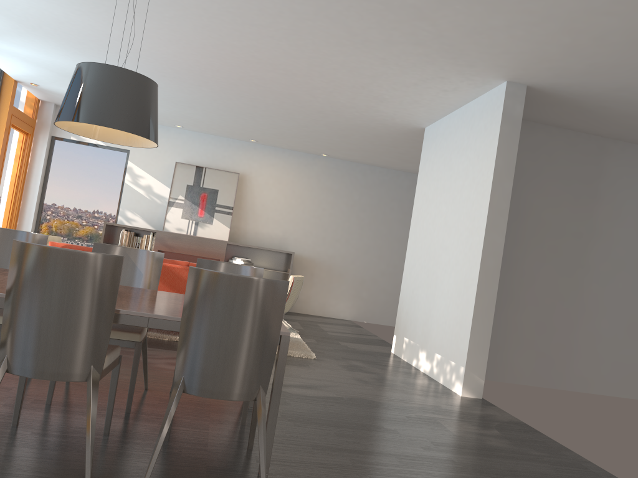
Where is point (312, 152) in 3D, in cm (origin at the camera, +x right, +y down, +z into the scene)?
(-13, -160, 1082)

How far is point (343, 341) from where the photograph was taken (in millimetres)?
7876

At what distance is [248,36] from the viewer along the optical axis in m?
5.42

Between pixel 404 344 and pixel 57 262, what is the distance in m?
5.43

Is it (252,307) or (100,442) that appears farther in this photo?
(100,442)

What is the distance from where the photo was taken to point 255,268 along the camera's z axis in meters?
3.99

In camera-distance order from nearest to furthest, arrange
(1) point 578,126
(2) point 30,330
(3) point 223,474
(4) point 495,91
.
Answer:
1. (2) point 30,330
2. (3) point 223,474
3. (4) point 495,91
4. (1) point 578,126

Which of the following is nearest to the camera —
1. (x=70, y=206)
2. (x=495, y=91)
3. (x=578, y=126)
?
(x=495, y=91)

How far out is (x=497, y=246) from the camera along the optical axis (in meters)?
5.45

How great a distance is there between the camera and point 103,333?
2.49 m

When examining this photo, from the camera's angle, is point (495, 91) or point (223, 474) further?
point (495, 91)

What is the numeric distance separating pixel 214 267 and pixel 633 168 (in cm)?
563

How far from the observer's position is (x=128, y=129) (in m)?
2.96

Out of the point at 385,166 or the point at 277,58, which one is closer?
the point at 277,58

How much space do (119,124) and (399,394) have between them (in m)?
3.42

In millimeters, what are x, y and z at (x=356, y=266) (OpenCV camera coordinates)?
(743, 653, 11081)

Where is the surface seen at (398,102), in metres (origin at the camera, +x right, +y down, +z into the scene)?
(0.97, -1.61, 6.75)

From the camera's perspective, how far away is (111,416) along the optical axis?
2.91 metres

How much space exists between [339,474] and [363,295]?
8.26 metres

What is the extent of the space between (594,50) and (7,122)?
8.32 m

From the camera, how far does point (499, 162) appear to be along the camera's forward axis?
215 inches

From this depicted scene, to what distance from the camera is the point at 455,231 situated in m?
6.14

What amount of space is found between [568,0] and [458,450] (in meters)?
3.16
